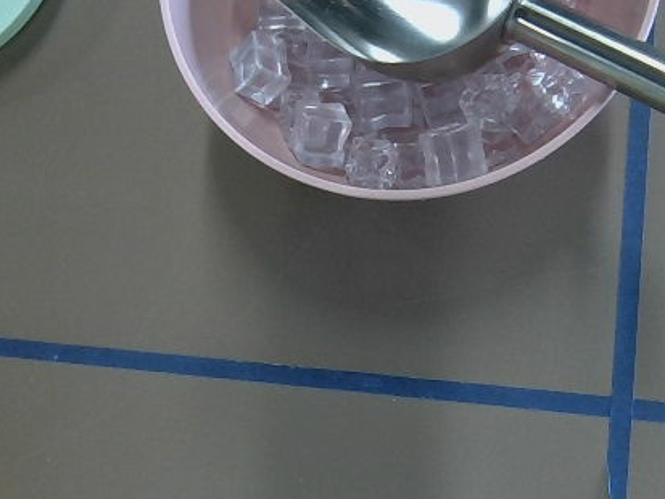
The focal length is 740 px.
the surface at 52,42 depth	425 mm.
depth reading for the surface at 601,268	361 mm.
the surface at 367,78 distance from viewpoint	341 mm.
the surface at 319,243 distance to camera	385 mm.
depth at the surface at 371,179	331 mm.
